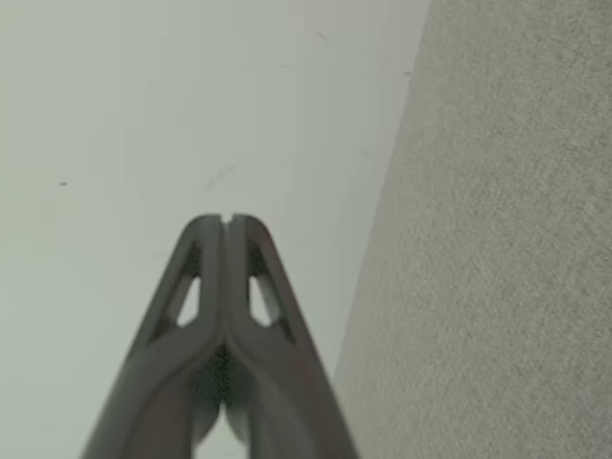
please estimate depth for the spot at pixel (435, 271)
I need it in centimetres. Roughly is fine. Number only.
35
Quick one: depth of the spot at pixel (38, 287)? I need it in centimetres. Roughly is fine. Number only.
77
How far do you reckon the spot at pixel (374, 157) is from the spot at pixel (525, 265)? I need it in centimetres. Roughly is fine. Number only.
47
Tell me how far into the scene the spot at pixel (25, 4) sits, measured from the camera. I need it in centimetres. Roughly is fine. Number only.
61
Depth estimate for the spot at pixel (374, 157), please. I need it in centimetres. Roughly is fine. Number only.
72
